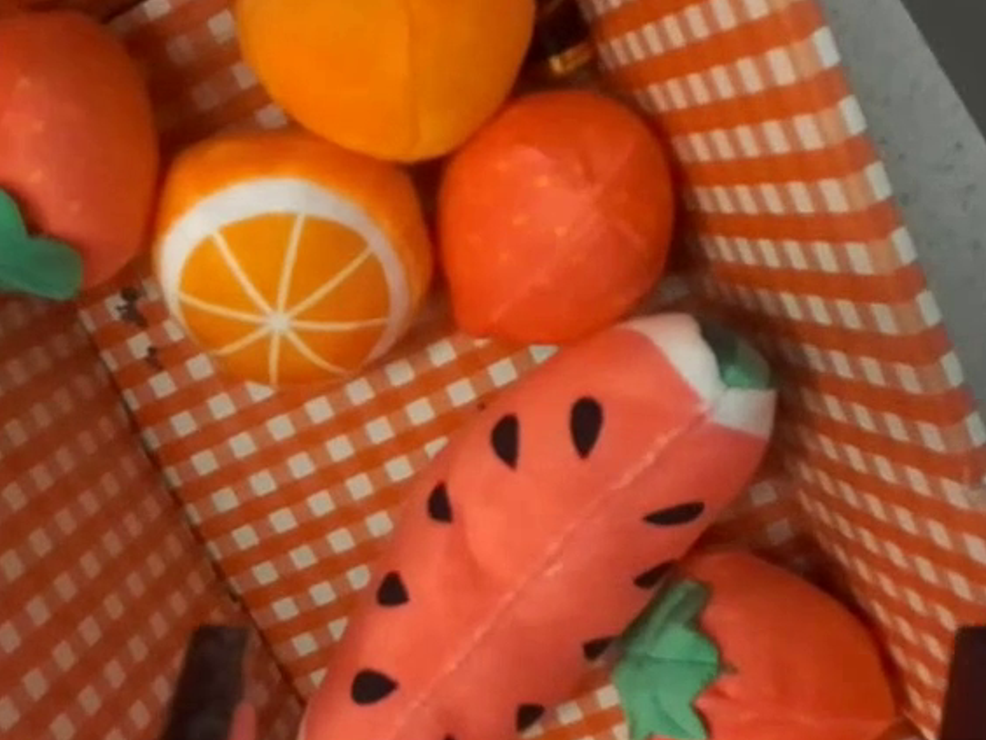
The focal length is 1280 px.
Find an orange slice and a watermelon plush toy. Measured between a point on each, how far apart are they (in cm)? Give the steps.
Orange slice: at (289, 226), depth ≈ 24.3 cm
Watermelon plush toy: at (576, 488), depth ≈ 24.8 cm
Offset in the image plane ≈ 7.4 cm
Depth offset = 24.8 - 24.3 = 0.5 cm
Straight-line distance = sqrt(offset in the image plane^2 + depth offset^2) = sqrt(7.4^2 + 0.5^2) = 7.4 cm
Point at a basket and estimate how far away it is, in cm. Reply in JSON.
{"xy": [79, 497], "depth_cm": 27.8}
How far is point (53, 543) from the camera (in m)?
0.27
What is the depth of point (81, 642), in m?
0.26
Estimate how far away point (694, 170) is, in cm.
24.5
